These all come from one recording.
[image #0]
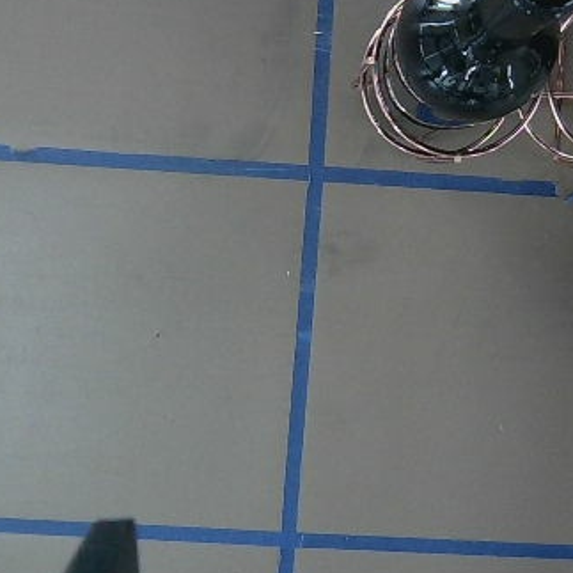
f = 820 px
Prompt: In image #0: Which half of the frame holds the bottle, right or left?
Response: Right

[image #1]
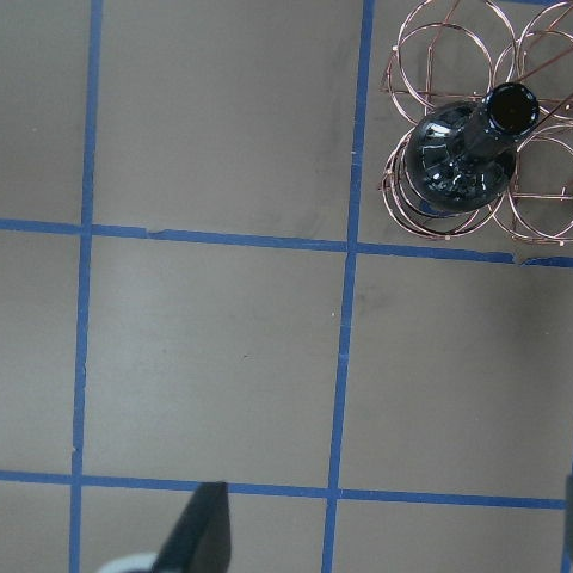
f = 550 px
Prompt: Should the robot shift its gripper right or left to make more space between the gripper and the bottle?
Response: Left

